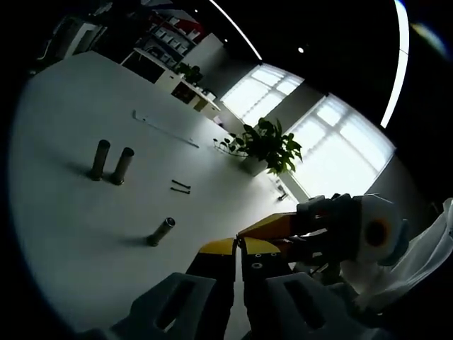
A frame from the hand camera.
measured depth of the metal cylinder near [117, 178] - 18.5 centimeters
